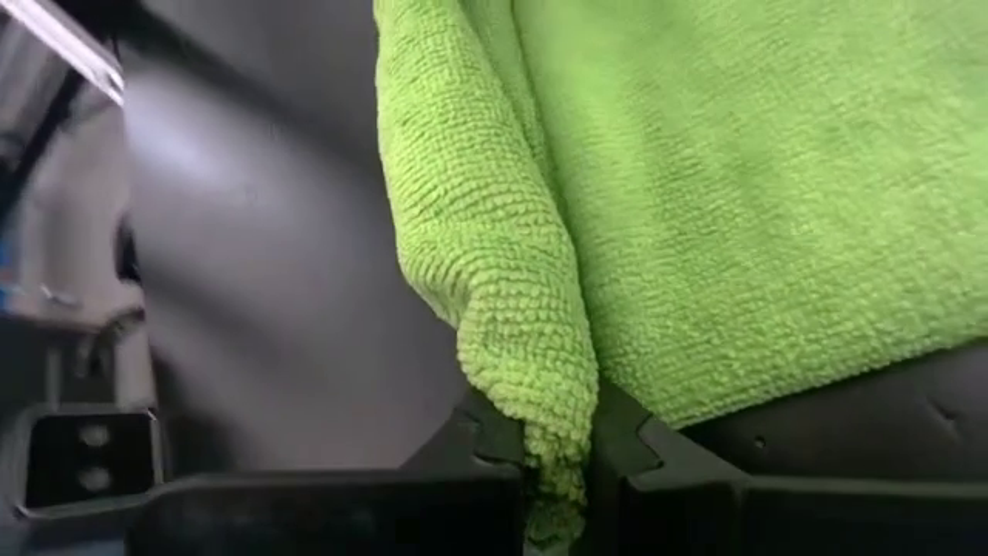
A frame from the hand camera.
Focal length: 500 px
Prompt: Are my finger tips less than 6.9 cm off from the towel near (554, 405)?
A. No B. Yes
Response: B.

